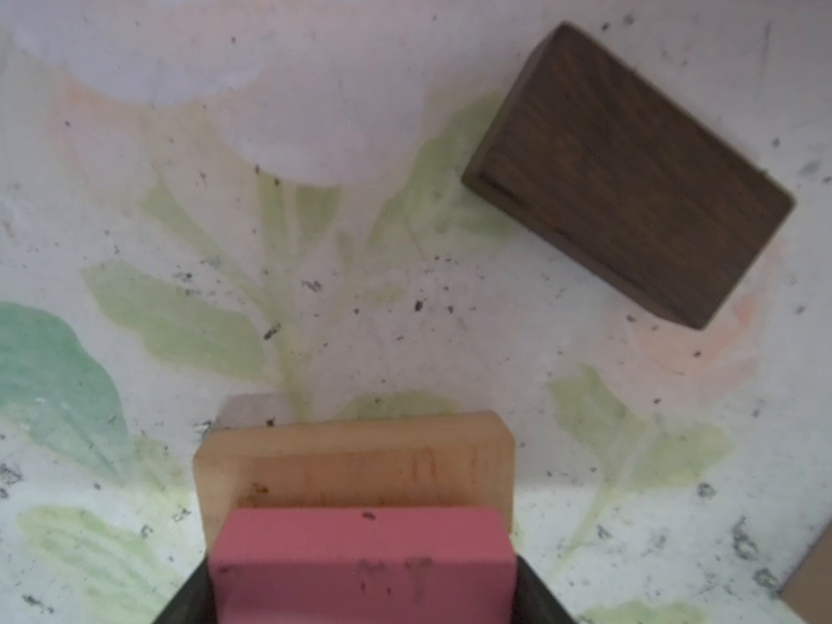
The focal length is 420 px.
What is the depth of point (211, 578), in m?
0.086
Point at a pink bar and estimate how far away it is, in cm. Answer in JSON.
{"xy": [361, 585], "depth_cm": 8.5}
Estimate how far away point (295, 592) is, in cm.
8.5
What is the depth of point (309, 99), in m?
0.092
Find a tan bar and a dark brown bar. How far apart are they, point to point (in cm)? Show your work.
Tan bar: pixel (354, 462), depth: about 9.8 cm
Dark brown bar: pixel (627, 175), depth: about 8.2 cm
Difference across the image: about 7.8 cm
Depth difference = 9.8 - 8.2 = 1.6 cm
Straight-line distance = sqrt(difference across the image^2 + depth difference^2) = sqrt(7.8^2 + 1.6^2) = 8.0 cm
